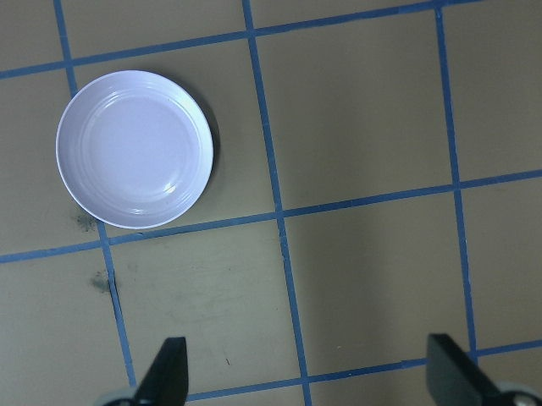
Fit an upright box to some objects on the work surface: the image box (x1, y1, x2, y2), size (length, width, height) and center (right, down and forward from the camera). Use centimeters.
- white plate: [56, 71, 213, 228]; [19.2, 19.0, 2.2]; [-17.2, -6.7, 50.6] cm

